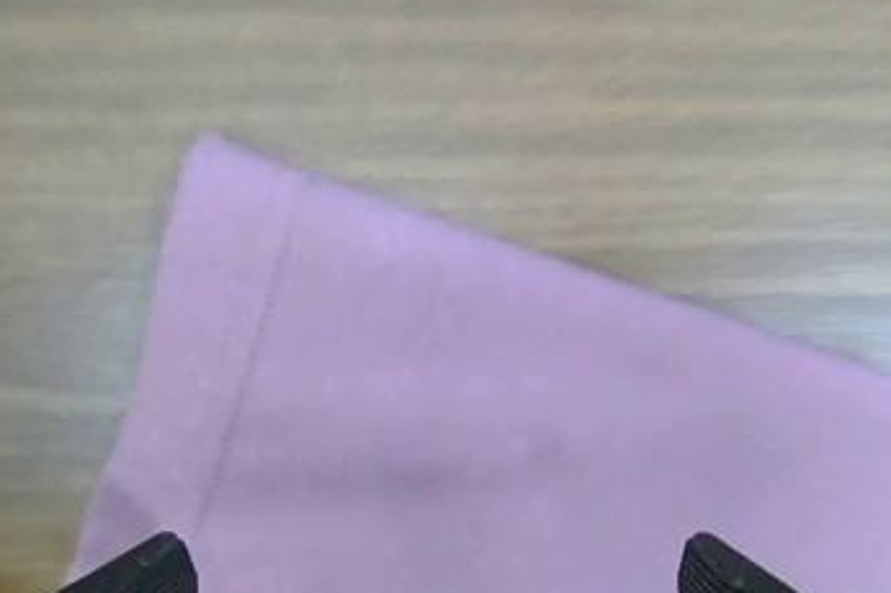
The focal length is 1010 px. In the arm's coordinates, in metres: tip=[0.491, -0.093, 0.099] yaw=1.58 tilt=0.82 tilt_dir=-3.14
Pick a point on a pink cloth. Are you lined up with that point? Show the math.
Pink cloth: pixel (433, 449)
Where the gripper would land if lowered straight down: (442, 491)
Offset right in the picture ≈ -0.002 m
Offset up in the picture ≈ 0.010 m
Picture right, in the arm's axes = (cos(yaw), sin(yaw)) = (cos(1.58), sin(1.58)) = (-0.009, 1.000)
Picture up, in the arm's axes = (-sin(yaw), cos(yaw)) = (-1.000, -0.009)
Move = offset right × picture right + offset up × picture up = -0.002 × (-0.009, 1.000) + 0.010 × (-1.000, -0.009) = (-0.010, -0.002) m
New position = tip + move = (0.491, -0.093) + (-0.010, -0.002) = (0.481, -0.095) m
Length of the move = √((-0.010)² + (-0.002)²) = 0.010 m
Lined up (within 0.02 m)? 0.010 < 0.02, so yes
